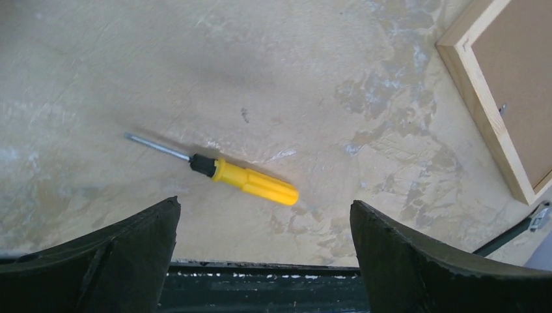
**Question:** What is the distance between the camera and the screwdriver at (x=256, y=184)? Roughly is fine.
**Answer:** 22 cm, roughly.

**Question:** How far is the board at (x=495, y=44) from me, looking through this camera? Roughly is fine.
**Answer:** Looks like 26 cm.

**Question:** Is the robot's tool lined up with the screwdriver, allowing 2.2 cm of error?
**Answer:** nope

**Question:** If you want to line up with the board, is it a left or a right move?
**Answer:** It's right for the board.

